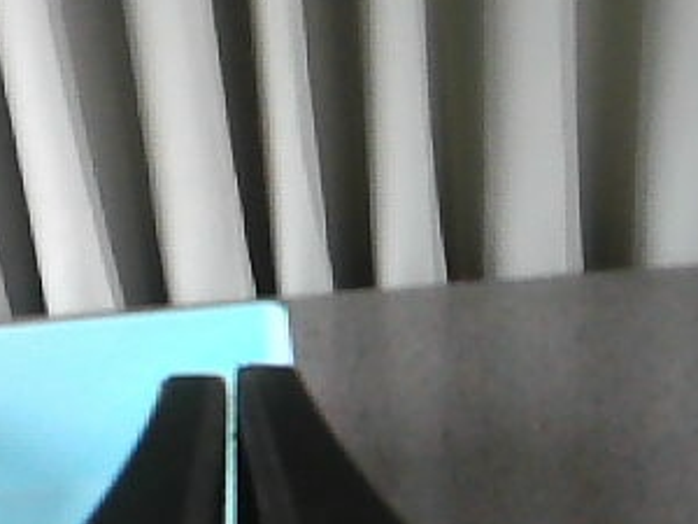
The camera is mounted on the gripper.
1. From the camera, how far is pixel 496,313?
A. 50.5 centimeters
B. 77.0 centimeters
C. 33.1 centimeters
B. 77.0 centimeters
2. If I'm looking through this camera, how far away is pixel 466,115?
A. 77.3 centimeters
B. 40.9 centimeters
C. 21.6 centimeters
A. 77.3 centimeters
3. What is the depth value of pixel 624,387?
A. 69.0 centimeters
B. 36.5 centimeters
A. 69.0 centimeters
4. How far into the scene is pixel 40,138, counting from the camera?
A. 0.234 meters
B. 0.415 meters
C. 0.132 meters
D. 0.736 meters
D. 0.736 meters
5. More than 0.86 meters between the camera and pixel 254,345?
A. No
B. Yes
A. No
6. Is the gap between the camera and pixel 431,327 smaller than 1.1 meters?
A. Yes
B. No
A. Yes
